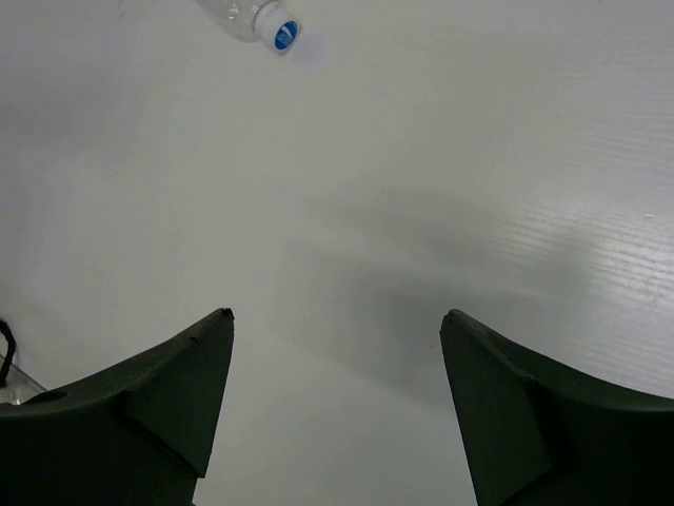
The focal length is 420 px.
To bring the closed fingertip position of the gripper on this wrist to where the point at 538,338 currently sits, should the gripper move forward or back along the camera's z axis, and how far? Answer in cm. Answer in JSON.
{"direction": "forward", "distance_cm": 11.2}

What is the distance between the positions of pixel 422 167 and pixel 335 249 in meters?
0.092

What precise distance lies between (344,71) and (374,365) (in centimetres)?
22.9

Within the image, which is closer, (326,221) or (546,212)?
(546,212)

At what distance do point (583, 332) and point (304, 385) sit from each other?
0.210 metres

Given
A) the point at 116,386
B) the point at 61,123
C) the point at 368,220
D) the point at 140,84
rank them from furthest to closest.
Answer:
the point at 61,123 → the point at 140,84 → the point at 368,220 → the point at 116,386

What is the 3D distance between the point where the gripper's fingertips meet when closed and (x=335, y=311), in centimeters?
18.1

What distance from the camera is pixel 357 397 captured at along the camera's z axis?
0.320 m

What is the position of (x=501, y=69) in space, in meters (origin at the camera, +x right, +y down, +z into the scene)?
(0.103, -0.124, 0.270)

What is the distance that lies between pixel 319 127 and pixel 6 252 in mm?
516

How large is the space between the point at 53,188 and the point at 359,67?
0.432 meters

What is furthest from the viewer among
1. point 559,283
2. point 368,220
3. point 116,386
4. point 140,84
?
point 140,84

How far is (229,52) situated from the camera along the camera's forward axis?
0.380m

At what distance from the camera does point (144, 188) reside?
0.435 meters

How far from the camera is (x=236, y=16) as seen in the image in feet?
1.212

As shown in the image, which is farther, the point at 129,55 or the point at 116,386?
the point at 129,55

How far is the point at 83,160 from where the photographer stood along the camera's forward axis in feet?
1.596

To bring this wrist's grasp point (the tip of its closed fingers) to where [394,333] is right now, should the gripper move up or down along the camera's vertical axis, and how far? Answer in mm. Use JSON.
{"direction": "down", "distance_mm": 34}

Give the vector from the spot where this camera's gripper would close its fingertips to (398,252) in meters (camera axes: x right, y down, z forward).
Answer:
(0.042, -0.026, 0.155)

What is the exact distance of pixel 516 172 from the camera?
267 mm

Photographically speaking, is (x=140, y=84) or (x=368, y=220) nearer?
(x=368, y=220)

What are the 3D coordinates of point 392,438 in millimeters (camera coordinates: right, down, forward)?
(35, 134, 307)

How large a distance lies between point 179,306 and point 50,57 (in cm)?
38.4

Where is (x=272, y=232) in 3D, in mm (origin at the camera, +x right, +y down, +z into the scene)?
(-62, -22, 358)

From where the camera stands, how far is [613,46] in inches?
9.51

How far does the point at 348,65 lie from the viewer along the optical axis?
0.323 m

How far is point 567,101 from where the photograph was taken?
0.253 m
